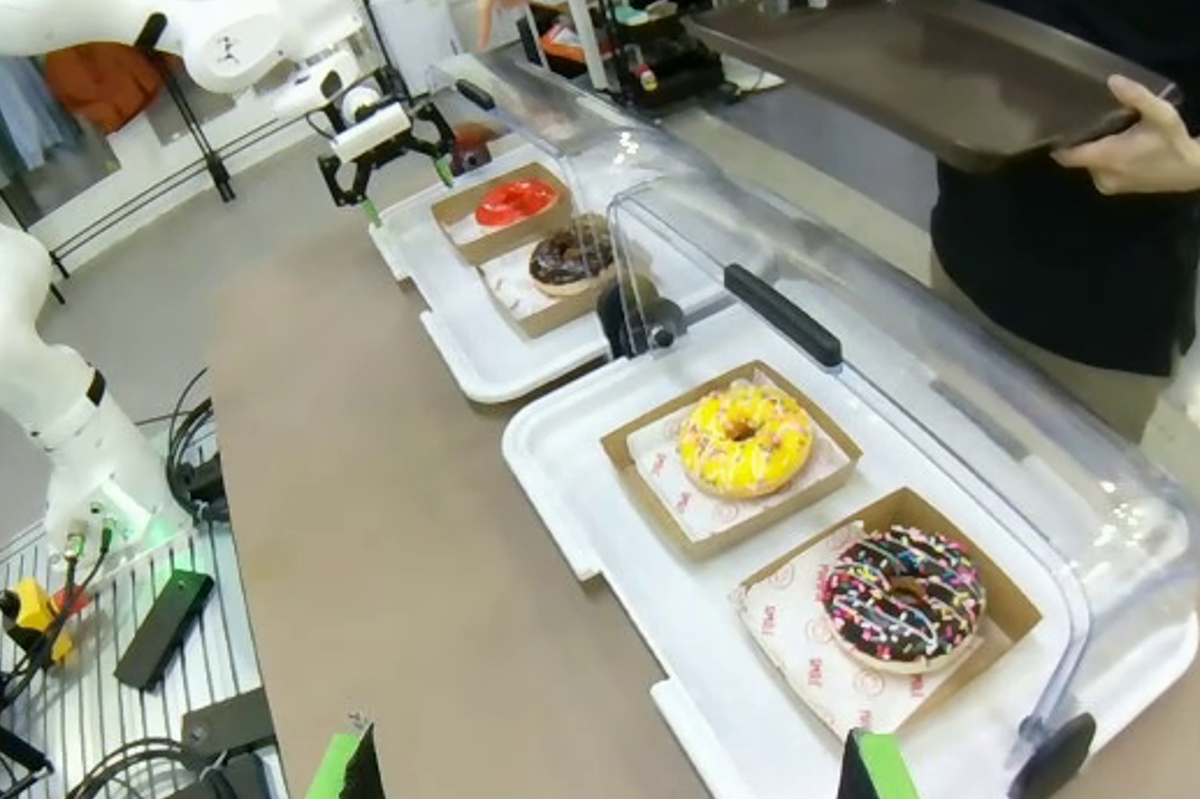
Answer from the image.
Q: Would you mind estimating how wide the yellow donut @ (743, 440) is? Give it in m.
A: The span of the yellow donut @ (743, 440) from edge to edge is 0.094 metres.
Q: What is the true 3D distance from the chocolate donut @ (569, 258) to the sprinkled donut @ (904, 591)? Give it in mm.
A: A string stretched from the chocolate donut @ (569, 258) to the sprinkled donut @ (904, 591) would measure 481 millimetres.
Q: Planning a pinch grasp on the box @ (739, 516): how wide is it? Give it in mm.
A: From the image, the width of the box @ (739, 516) is estimated at 145 millimetres.
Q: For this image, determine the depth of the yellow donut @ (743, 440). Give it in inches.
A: Looking through the camera, the yellow donut @ (743, 440) is about 22.7 inches away.
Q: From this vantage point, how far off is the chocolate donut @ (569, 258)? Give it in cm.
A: In this image, the depth of the chocolate donut @ (569, 258) is roughly 78.9 centimetres.
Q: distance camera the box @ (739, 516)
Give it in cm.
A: In camera coordinates, the box @ (739, 516) has a depth of 56.5 centimetres.
